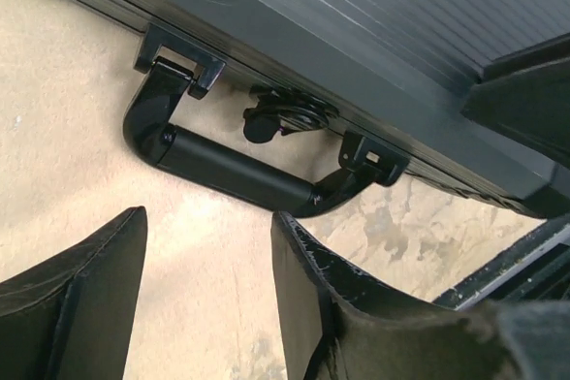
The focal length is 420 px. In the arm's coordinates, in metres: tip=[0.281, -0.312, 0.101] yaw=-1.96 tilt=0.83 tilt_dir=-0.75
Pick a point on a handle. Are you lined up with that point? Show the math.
Handle: pixel (168, 146)
Spot straight below the gripper: (155, 181)
Offset right in the picture: about 0.002 m
Offset up in the picture: about 0.020 m
Picture right, in the arm's axes = (cos(yaw), sin(yaw)) = (cos(-1.96), sin(-1.96)) = (-0.379, -0.925)
Picture up, in the arm's axes = (-sin(yaw), cos(yaw)) = (0.925, -0.379)
Move = offset right * picture right + offset up * picture up = 0.002 * (-0.379, -0.925) + 0.020 * (0.925, -0.379) = (0.018, -0.009) m
Target = tip + move = (0.281, -0.312) + (0.018, -0.009) = (0.299, -0.321) m
Distance to move = sqrt(0.018^2 + (-0.009)^2) = 0.02012 m
Lined up (within 0.02 m)? 0.02012 >= 0.02, so no
